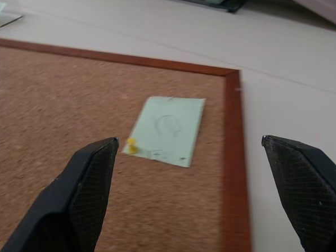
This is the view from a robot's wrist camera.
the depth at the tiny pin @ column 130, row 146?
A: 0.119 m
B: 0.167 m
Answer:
B: 0.167 m
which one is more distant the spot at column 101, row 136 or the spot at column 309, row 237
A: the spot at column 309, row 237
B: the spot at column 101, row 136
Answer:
B: the spot at column 101, row 136
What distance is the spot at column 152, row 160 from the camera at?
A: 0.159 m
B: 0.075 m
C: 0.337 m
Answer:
A: 0.159 m
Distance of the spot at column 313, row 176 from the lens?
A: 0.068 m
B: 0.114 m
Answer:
A: 0.068 m
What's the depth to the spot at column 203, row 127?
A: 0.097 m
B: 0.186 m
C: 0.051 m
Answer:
B: 0.186 m
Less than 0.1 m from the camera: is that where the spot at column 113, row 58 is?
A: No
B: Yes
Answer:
A: No
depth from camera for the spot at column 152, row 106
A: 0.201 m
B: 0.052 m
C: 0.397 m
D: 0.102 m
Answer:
A: 0.201 m
